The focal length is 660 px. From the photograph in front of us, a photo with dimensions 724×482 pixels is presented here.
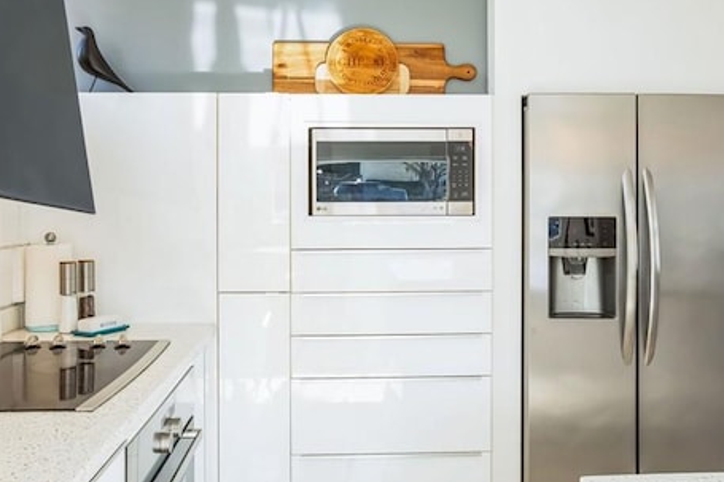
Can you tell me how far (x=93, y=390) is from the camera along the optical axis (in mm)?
1551

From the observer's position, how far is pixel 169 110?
240cm

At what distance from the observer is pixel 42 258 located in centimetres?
228

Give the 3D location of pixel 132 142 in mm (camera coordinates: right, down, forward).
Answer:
(-846, -365, 2413)

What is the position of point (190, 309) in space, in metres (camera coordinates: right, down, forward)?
(-0.64, 0.25, 2.45)

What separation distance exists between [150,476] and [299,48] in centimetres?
184

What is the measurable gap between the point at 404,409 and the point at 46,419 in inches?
55.9

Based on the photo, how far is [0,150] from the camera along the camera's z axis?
133 centimetres

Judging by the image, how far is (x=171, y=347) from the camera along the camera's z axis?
6.79 feet

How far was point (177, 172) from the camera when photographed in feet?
7.95

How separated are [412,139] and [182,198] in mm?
882

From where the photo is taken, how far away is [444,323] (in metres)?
2.50

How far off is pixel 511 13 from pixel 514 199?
73 centimetres

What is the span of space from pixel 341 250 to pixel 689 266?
127 centimetres

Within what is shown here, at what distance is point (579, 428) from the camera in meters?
2.45

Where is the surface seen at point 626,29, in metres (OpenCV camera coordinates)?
(1.04, -0.83, 2.56)

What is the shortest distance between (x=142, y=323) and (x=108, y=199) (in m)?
0.47

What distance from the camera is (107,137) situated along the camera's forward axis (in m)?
2.41
